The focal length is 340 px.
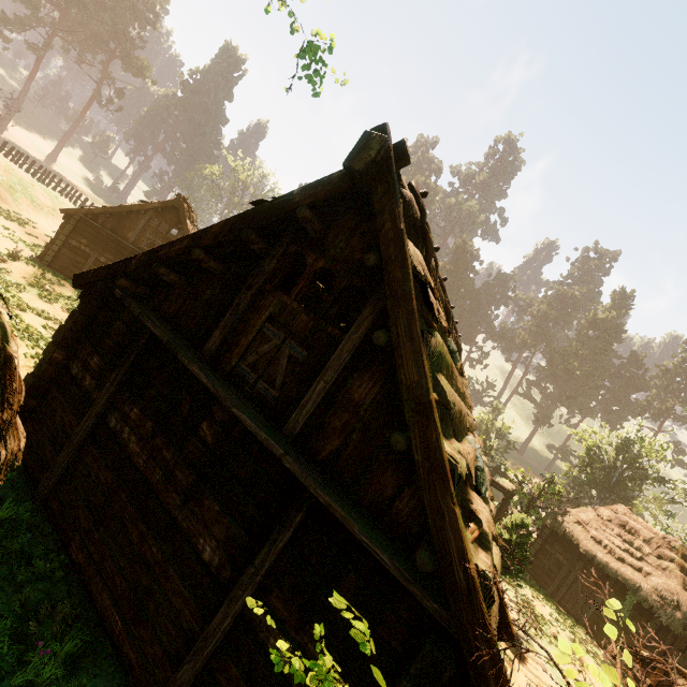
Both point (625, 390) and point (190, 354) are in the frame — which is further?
point (625, 390)

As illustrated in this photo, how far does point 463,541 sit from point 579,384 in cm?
6655

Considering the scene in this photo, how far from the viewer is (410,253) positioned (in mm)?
4445

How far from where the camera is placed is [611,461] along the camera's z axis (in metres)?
30.5

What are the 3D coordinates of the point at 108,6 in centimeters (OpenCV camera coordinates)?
(-3559, -5107, 5212)

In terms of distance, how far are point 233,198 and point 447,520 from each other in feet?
241

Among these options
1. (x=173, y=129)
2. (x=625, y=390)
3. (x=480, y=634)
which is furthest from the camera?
(x=173, y=129)

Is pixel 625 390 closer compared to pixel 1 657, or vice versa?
pixel 1 657

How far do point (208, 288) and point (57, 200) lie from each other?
38558mm

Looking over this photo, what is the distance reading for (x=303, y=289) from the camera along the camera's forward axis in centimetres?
545

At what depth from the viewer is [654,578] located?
1619 cm

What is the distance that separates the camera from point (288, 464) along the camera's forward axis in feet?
13.9

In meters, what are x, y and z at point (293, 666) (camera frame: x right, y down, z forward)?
(-0.30, 1.95, 2.07)

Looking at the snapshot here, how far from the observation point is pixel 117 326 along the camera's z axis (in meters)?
6.35

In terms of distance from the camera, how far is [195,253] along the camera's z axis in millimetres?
5676

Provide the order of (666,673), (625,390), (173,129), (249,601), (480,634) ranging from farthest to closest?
(173,129) → (625,390) → (666,673) → (480,634) → (249,601)

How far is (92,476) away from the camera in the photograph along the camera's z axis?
568cm

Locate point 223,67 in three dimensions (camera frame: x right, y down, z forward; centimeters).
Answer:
(-2648, -6116, 7600)

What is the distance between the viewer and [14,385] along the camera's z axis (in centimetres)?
439

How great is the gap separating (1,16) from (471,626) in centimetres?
7969

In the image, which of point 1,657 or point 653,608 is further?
point 653,608

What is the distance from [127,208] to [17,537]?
20761mm

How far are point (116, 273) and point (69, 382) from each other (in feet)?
7.44
